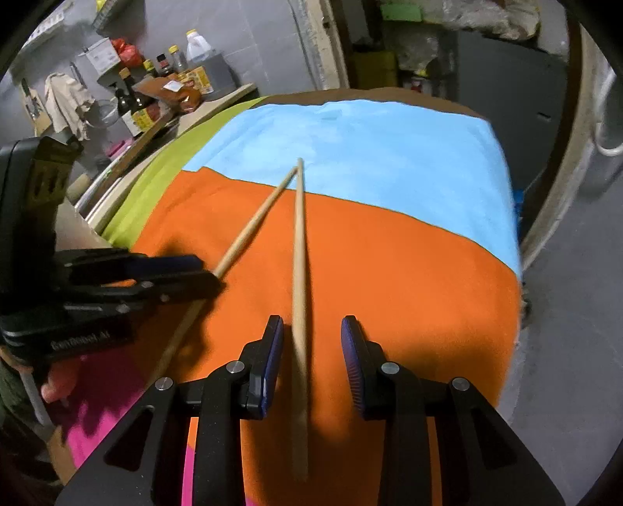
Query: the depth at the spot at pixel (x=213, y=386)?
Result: 6.5 cm
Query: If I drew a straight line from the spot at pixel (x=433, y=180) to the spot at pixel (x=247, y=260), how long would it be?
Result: 14.9 cm
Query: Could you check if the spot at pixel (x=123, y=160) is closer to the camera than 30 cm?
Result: no
